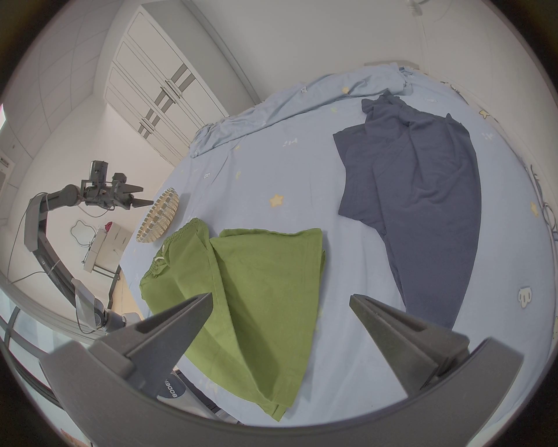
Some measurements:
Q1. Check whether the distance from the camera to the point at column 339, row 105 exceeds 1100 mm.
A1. No

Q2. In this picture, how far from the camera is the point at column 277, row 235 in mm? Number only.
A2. 261

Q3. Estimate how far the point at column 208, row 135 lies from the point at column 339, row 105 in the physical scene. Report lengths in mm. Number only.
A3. 900

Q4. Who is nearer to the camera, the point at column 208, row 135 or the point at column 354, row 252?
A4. point at column 354, row 252

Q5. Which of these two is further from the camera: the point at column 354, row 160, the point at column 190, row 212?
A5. point at column 190, row 212

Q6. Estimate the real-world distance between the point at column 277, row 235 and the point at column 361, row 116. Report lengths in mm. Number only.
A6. 452

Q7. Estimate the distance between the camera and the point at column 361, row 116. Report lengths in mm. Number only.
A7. 372

